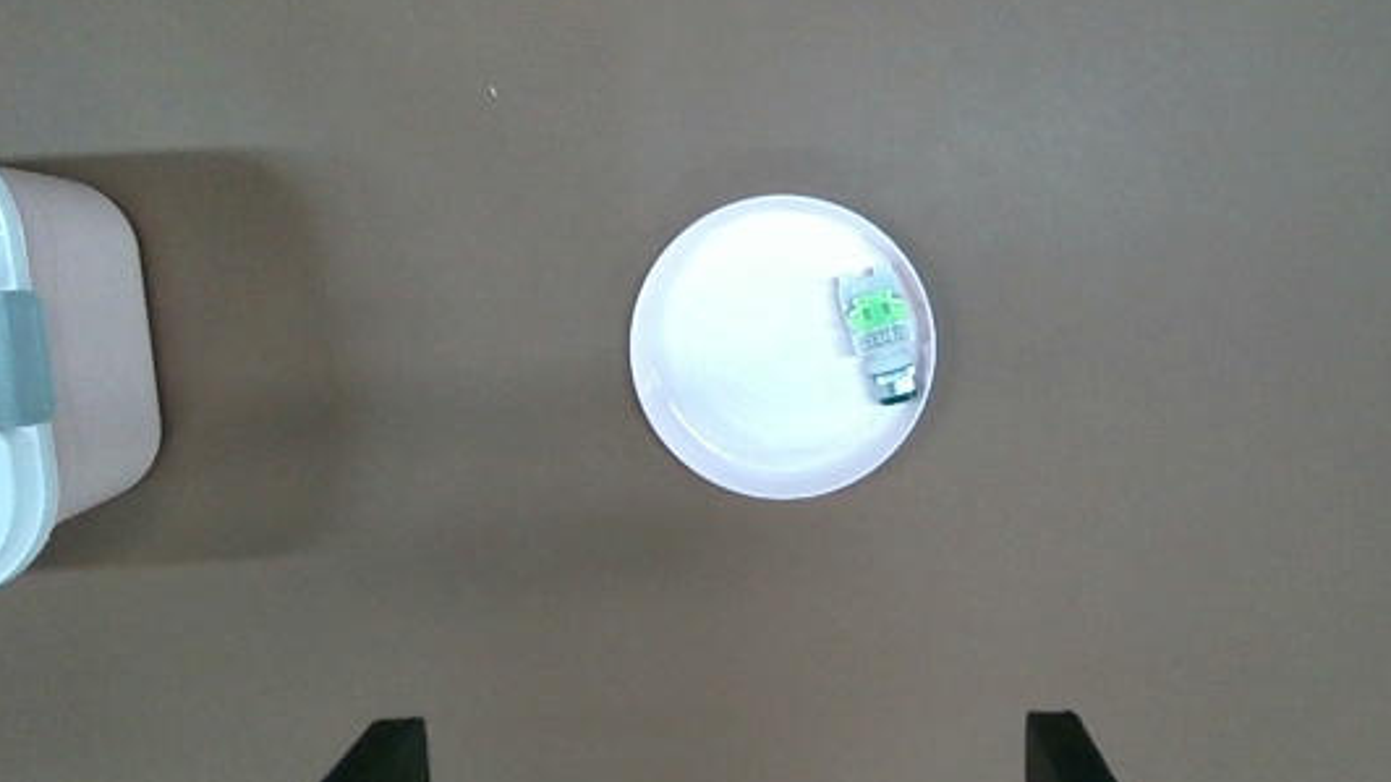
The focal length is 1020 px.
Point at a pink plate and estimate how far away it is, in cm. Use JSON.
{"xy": [785, 346], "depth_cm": 62.1}
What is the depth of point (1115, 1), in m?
0.602
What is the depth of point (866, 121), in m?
0.611
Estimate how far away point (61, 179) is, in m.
0.577
